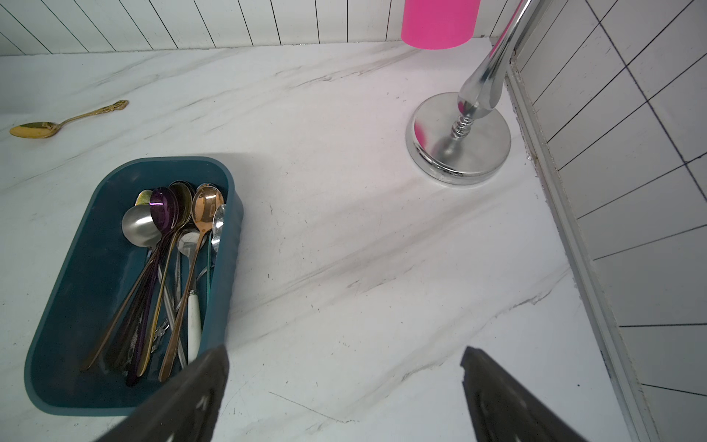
Give me the depth of point (296, 320).
Options: 11.5 in | 5.8 in | 2.9 in

11.5 in

Estimate depth: point (407, 313).
Options: 11.5 in | 6.2 in

11.5 in

how far between point (407, 313) and point (246, 104)
Options: 15.6 in | 25.4 in

15.6 in

Which of point (264, 371) and point (266, 144) is at the greater distance from the camera?
Options: point (264, 371) | point (266, 144)

point (266, 144)

Report the depth difference of point (246, 104) with respect to point (316, 257).
Options: 8.7 in | 4.0 in

4.0 in

camera to point (229, 124) distance pls
Options: 3.4 in | 35.0 in | 7.4 in | 16.0 in

16.0 in

Please estimate how far point (296, 320) lies from point (264, 371).
Options: 0.9 in | 2.3 in | 1.4 in | 3.7 in

2.3 in

